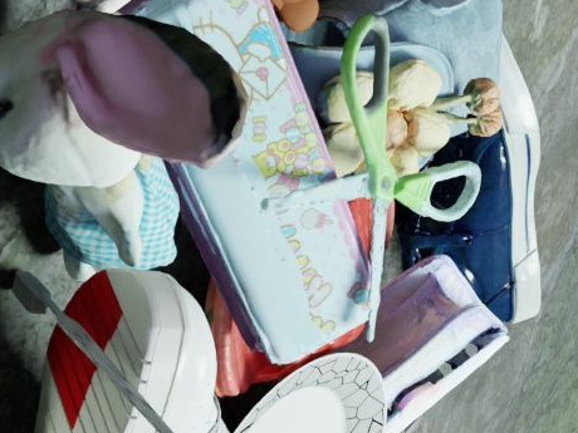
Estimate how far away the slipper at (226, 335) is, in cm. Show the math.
Edge pixels: (210, 329), (395, 222)
Physical size parallel to the image plane ≈ 13.6 cm
Size in pixels = √((395 − 210)² + (329 − 222)²) = 214 px
Focal length ≈ 1150 px
Distance from the camera = focal length × physical size ÷ size in pixels = 1150 × 13.6 ÷ 214 = 73.1 cm
